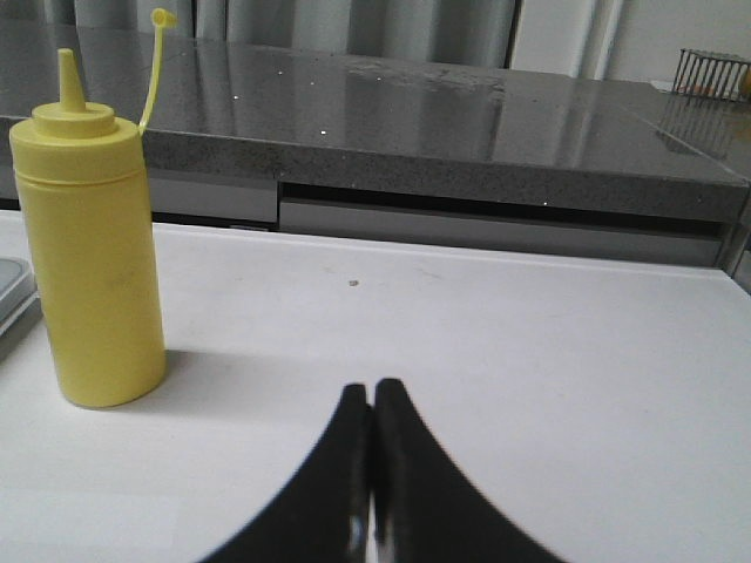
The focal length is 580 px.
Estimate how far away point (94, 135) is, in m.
0.290
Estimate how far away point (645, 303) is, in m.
0.526
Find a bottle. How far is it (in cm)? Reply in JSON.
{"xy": [79, 167], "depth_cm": 28.4}
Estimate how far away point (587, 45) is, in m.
1.060
